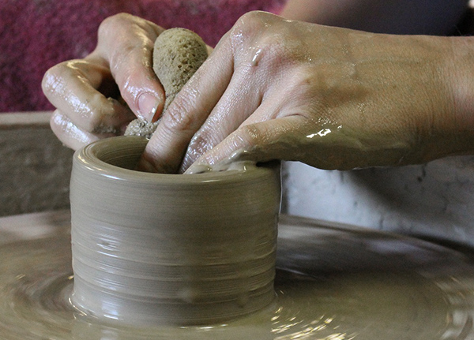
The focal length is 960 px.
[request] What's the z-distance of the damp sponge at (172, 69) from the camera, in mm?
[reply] 610 millimeters
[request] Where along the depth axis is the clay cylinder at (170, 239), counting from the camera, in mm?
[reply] 502 millimeters
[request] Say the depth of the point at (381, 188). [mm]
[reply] 709 millimeters
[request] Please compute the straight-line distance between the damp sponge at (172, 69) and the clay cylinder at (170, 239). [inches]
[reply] 5.8 inches
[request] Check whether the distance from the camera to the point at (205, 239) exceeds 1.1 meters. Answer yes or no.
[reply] no
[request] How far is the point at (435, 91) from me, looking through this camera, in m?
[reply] 0.573 meters
